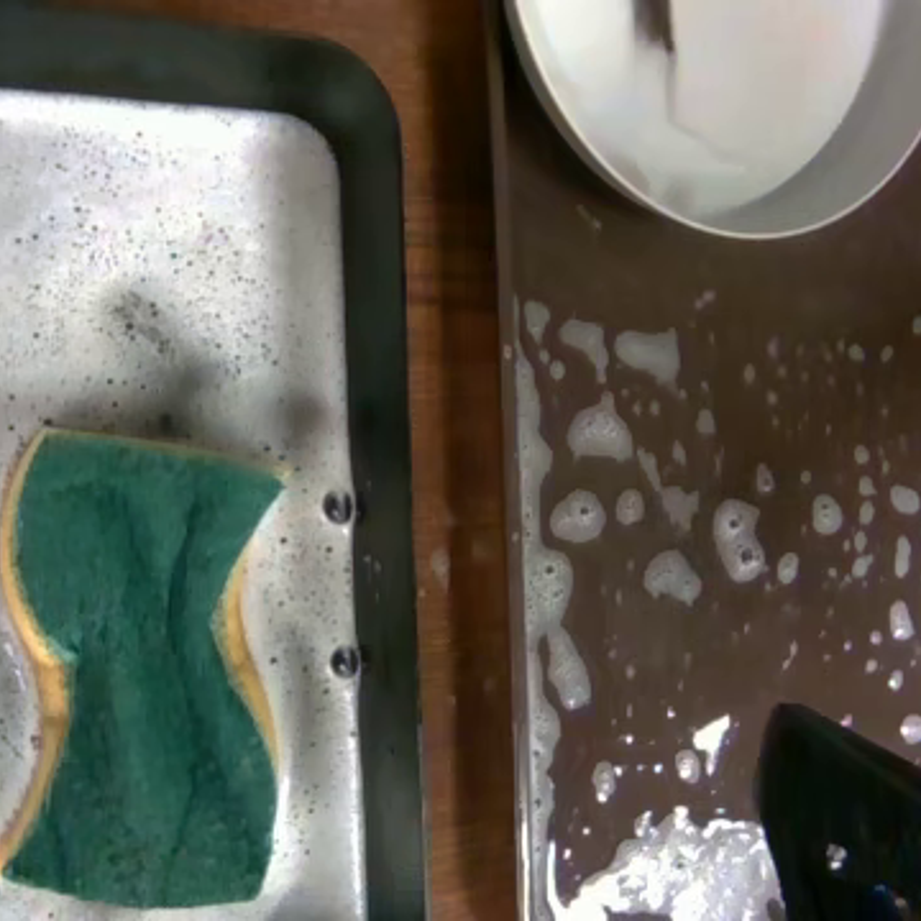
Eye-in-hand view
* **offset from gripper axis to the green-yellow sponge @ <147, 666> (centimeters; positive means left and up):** (+5.3, -6.8)
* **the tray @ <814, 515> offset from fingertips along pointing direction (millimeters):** 202
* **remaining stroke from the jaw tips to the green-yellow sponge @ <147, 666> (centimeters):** 9.8
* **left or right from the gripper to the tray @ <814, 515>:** right
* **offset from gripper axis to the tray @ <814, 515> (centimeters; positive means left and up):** (-17.4, -8.3)
